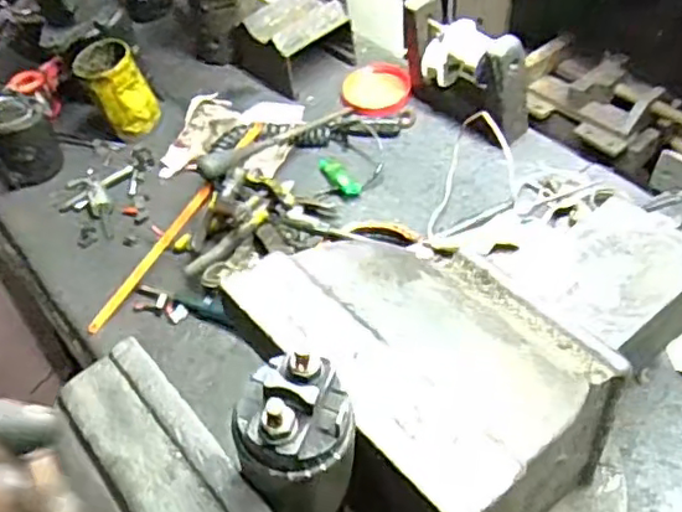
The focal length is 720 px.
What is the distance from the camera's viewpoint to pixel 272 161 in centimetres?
88.8

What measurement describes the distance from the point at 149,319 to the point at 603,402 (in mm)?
468

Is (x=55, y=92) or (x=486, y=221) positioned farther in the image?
(x=55, y=92)

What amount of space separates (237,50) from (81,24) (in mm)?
205

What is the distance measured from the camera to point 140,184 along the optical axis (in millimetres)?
893

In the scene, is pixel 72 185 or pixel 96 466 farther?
pixel 72 185

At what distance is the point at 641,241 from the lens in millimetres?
568

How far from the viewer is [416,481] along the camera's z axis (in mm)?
336

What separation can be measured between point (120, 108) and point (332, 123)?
27.2cm

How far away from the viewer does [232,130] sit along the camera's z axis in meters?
0.873

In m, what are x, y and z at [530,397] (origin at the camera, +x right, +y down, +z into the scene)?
(0.098, 0.073, 0.376)

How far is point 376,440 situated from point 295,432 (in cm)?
6.5

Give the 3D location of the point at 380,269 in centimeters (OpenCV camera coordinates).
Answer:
(2.4, 0.8, 45.0)

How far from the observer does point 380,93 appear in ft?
3.054

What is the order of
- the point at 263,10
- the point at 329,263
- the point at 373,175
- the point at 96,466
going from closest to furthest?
the point at 96,466
the point at 329,263
the point at 373,175
the point at 263,10

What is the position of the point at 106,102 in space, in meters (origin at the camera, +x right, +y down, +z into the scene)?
(-0.295, -0.193, 0.909)

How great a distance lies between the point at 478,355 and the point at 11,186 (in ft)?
2.374

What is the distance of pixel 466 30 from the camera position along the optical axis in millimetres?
814

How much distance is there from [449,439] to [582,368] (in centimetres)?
15.2

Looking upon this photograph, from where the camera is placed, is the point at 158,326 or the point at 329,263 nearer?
the point at 329,263

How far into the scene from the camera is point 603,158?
3.420ft

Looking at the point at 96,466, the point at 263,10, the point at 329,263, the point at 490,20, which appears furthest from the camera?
the point at 490,20

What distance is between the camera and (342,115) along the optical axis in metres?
0.914
